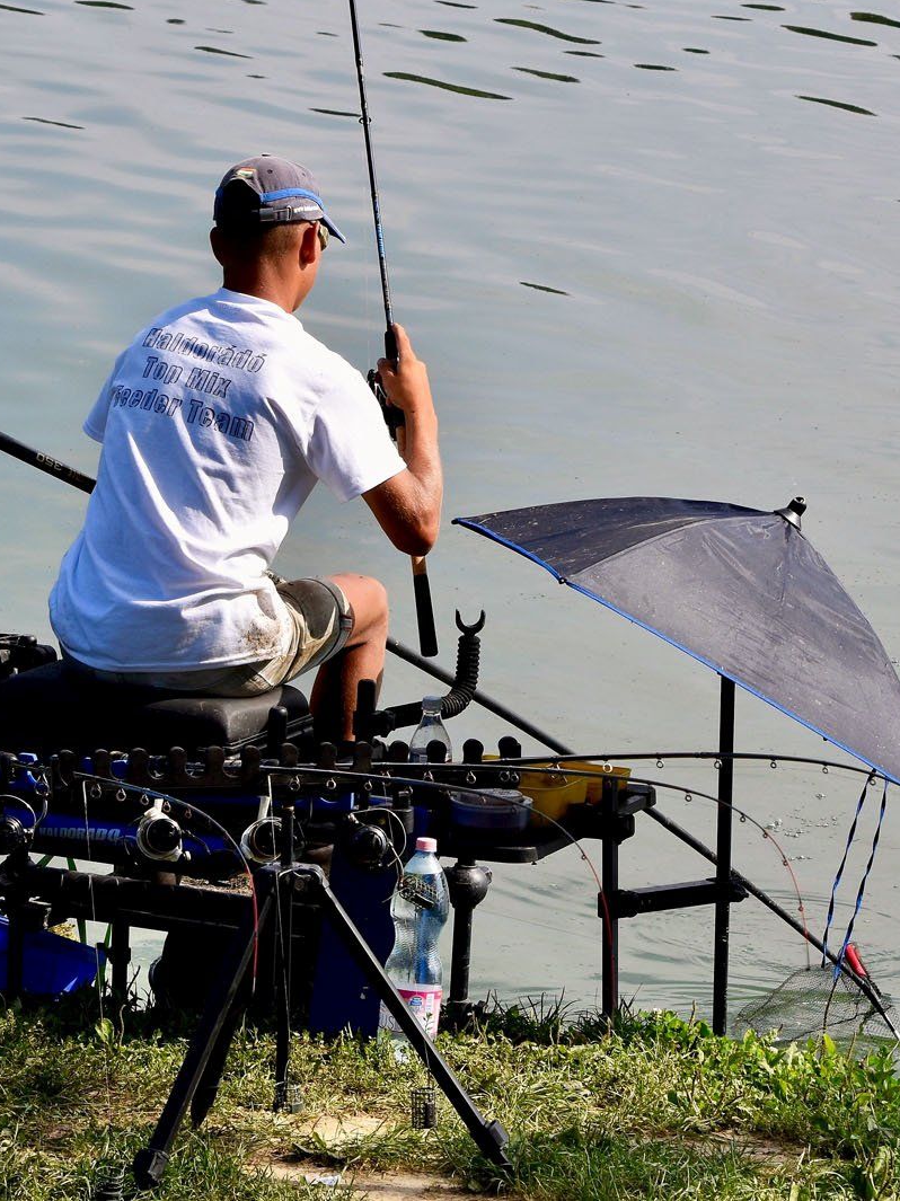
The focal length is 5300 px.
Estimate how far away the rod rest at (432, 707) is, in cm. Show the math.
Edges: (485, 610), (357, 739)
Real size: about 35.0 cm
Size in the image = sqrt((485 - 357)^2 + (739 - 610)^2) = 182 px
Distance from the camera = focal length * real size / size in the image = 5300 * 35.0 / 182 = 1019.2 cm
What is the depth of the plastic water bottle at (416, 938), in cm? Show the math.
Edges: (429, 837), (411, 1017)
Real size: about 32.1 cm
Size in the image = sqrt((429 - 411)^2 + (1017 - 837)^2) = 181 px
Distance from the camera = focal length * real size / size in the image = 5300 * 32.1 / 181 = 939.9 cm
